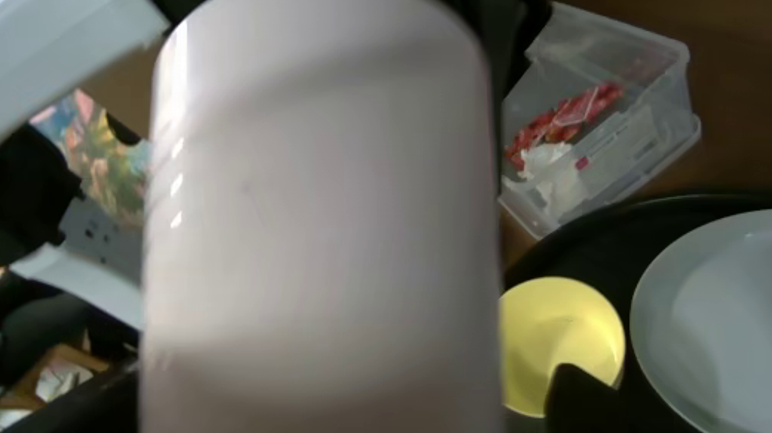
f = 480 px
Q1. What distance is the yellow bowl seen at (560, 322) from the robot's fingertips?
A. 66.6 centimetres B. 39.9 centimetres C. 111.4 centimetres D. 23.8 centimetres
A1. B

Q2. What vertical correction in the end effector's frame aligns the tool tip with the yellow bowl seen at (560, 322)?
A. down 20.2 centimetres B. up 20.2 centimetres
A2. A

